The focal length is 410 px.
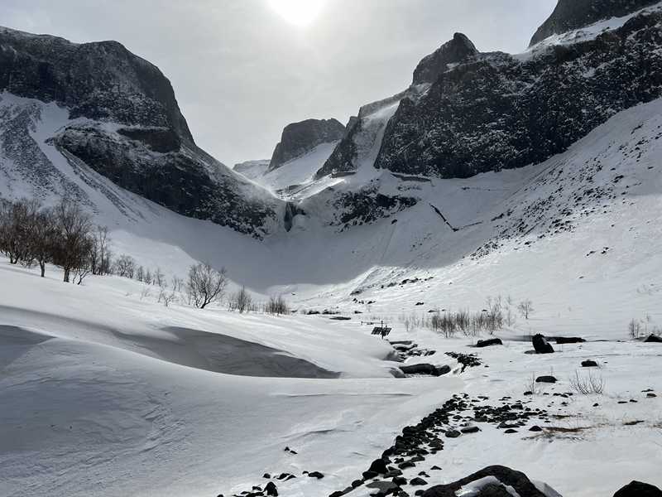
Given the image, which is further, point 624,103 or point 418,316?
point 624,103

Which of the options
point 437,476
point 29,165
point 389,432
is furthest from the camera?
point 29,165

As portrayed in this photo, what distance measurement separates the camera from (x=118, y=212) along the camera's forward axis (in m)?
68.2

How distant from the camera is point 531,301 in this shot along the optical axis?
32125 mm

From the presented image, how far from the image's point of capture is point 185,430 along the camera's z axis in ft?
21.3

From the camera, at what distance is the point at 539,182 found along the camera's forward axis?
208 feet

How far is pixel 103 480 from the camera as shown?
529 centimetres

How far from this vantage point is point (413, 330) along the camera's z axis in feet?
100

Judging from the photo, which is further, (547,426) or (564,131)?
(564,131)

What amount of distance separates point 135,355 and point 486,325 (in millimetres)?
23722

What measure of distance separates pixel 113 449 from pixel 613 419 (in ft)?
25.1

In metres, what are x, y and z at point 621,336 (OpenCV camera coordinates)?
(14.13, 4.28, 19.67)

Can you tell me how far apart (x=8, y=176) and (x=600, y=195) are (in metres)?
81.0

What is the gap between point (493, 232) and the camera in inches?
2194

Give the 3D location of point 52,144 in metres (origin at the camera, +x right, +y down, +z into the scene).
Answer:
(-51.81, -19.32, 75.38)

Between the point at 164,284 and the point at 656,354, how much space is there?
5021 centimetres

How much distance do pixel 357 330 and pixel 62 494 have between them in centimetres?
2602

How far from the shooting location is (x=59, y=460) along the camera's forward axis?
5.40m

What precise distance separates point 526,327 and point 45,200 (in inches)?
2595

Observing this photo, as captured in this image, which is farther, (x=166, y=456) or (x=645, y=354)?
(x=645, y=354)

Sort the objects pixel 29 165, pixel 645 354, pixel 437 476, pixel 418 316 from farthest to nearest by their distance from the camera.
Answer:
1. pixel 29 165
2. pixel 418 316
3. pixel 645 354
4. pixel 437 476

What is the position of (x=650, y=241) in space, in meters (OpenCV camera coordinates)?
(25.44, -0.56, 32.22)

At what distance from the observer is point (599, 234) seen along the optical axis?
37.7m
